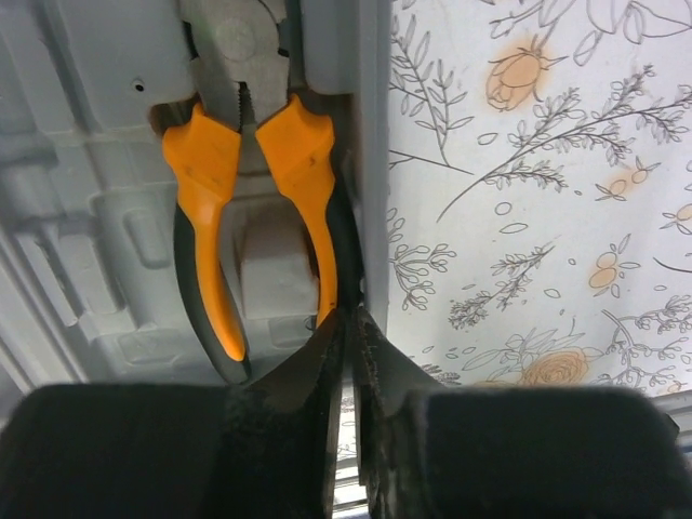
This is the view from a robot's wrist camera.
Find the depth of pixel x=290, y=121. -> 0.111m
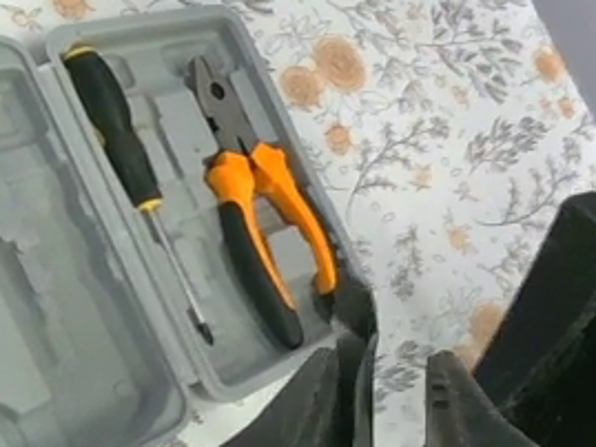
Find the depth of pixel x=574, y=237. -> 0.202m
